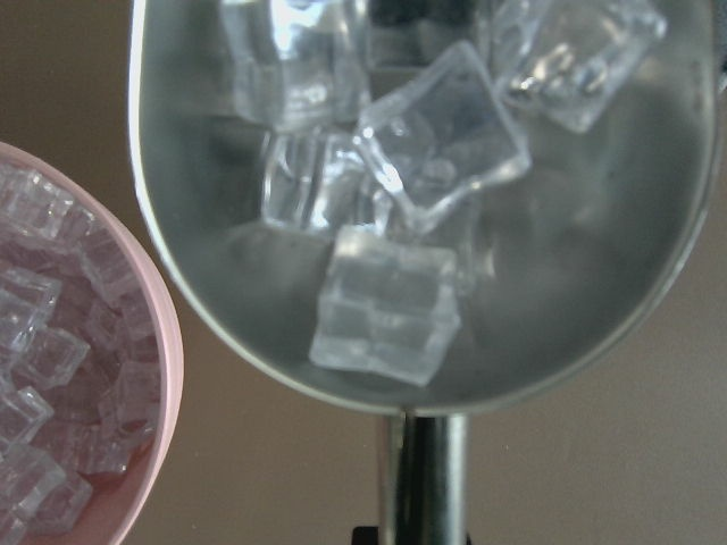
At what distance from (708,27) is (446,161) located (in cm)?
7.5

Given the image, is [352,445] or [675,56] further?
[352,445]

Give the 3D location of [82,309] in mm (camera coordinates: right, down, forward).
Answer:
(-141, 19, 262)

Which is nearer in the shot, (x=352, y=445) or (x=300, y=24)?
(x=300, y=24)

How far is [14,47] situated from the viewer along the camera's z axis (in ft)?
0.966

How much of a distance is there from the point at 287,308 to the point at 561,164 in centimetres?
8.0

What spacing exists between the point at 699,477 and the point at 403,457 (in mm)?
276

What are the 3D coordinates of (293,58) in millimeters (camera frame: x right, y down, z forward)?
(-19, -56, 138)

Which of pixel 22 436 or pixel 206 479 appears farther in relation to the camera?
pixel 206 479

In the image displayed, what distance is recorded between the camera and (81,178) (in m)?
0.294

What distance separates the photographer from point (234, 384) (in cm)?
29.3

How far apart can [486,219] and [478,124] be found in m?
0.024

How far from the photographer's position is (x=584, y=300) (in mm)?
121

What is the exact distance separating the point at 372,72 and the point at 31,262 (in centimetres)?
19.9

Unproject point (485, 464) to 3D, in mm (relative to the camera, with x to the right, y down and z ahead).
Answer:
(67, 108, 292)

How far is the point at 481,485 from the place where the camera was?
292 millimetres

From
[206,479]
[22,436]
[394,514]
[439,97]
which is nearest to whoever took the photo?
[394,514]

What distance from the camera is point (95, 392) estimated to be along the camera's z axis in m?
0.261

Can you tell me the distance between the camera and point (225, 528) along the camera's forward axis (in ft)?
0.956

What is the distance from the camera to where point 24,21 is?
11.60 inches

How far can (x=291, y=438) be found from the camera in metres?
0.292

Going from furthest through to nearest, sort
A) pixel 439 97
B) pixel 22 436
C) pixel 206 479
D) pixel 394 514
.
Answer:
pixel 206 479 > pixel 22 436 > pixel 439 97 > pixel 394 514

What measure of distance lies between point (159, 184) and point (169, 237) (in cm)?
1.4
